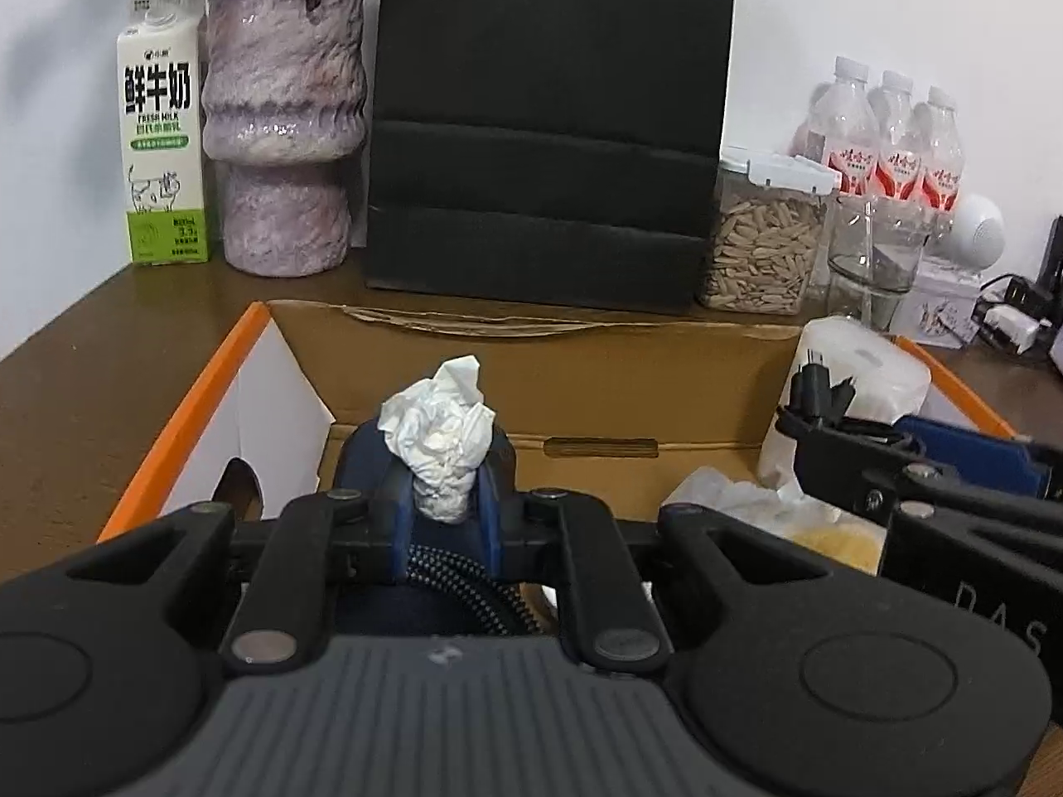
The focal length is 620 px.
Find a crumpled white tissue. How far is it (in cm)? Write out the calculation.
Pixel: (441, 434)
Edges: (405, 464), (494, 421)
Apparent span = sqrt((494 - 405)^2 + (464 - 421)^2) = 99 px
Actual span ≈ 2.1 cm
Depth = focal length * actual span / apparent span = 620 * 2.1 / 99 = 13.2 cm
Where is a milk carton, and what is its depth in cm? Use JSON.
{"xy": [163, 140], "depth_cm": 47.1}
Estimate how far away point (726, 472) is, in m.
0.28
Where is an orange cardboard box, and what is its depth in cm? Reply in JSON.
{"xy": [188, 413], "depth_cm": 18.6}
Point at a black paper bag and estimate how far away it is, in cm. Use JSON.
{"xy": [548, 90], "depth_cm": 42.1}
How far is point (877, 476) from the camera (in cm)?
12.3
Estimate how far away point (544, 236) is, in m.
0.46
